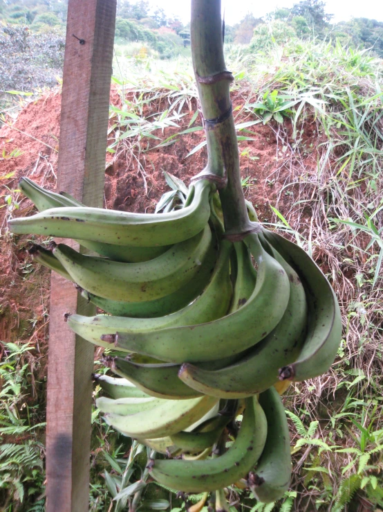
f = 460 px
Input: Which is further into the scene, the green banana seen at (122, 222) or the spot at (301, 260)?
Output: the spot at (301, 260)
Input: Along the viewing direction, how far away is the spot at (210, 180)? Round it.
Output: about 65 centimetres
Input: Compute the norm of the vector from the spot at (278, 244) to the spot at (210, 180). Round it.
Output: about 14 centimetres
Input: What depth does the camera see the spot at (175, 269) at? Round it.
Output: about 61 centimetres
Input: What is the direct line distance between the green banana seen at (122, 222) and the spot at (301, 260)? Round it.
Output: about 28 centimetres
